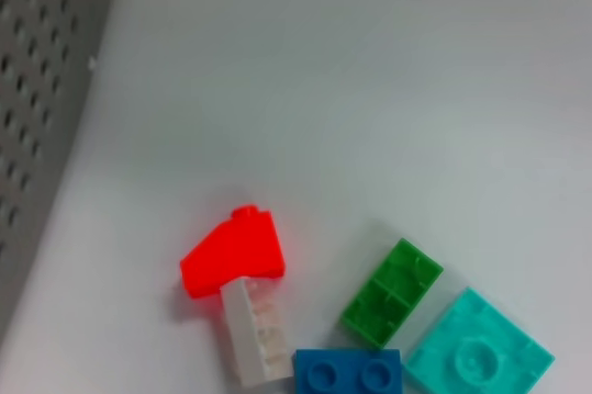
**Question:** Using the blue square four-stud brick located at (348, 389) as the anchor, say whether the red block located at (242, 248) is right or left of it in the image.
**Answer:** Left.

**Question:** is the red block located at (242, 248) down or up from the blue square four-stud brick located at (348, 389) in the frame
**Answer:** Up.

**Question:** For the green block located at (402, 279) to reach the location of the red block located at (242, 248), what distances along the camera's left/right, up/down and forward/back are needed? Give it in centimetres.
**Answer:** Left: 4.9cm; up: 0.9cm; back: 0.1cm.

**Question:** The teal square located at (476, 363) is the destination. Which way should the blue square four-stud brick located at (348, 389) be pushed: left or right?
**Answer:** Right.

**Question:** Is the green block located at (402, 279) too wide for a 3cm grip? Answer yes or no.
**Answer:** No.

